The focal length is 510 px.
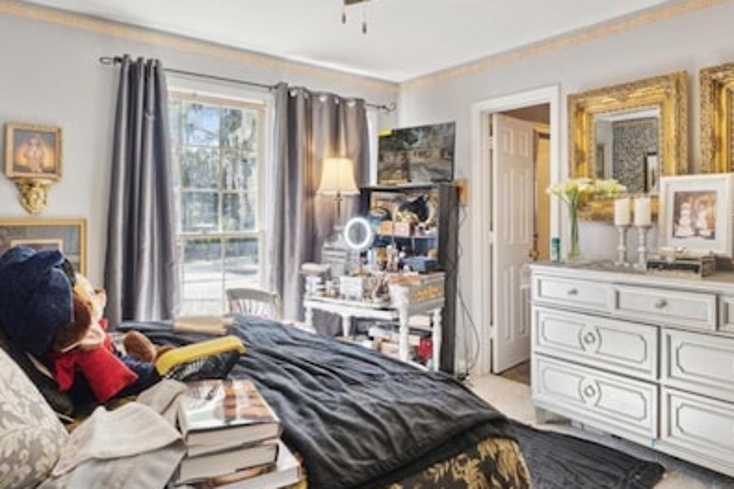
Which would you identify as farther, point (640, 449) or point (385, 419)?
point (640, 449)

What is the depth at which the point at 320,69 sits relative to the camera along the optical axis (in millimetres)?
4187

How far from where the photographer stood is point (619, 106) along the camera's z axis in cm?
294

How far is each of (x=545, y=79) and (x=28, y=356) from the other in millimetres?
3232

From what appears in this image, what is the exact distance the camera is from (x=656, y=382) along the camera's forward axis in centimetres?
241

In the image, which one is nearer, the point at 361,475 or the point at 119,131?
the point at 361,475

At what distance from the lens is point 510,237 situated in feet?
13.7

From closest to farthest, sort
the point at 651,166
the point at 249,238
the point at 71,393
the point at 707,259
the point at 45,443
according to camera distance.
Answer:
1. the point at 45,443
2. the point at 71,393
3. the point at 707,259
4. the point at 651,166
5. the point at 249,238

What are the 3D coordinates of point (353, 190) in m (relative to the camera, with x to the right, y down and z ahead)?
(-0.08, -0.43, 3.98)

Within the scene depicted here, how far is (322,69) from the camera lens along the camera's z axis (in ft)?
13.8

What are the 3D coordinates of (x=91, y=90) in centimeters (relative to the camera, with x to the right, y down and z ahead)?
(-166, -96, 326)

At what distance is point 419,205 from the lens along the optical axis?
409 cm

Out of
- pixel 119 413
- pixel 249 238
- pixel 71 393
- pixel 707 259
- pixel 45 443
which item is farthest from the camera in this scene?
pixel 249 238

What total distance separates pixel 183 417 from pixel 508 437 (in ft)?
2.68

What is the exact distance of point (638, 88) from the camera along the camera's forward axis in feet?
9.18

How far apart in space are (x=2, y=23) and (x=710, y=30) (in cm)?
389

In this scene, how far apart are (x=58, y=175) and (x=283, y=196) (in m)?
1.40

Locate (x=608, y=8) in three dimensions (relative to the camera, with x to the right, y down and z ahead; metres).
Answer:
(1.44, -1.40, 2.81)

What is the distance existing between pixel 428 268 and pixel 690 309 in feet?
6.36

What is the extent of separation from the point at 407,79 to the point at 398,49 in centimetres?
83

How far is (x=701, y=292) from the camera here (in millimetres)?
2208

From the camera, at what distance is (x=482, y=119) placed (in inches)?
155

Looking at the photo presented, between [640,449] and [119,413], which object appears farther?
[640,449]
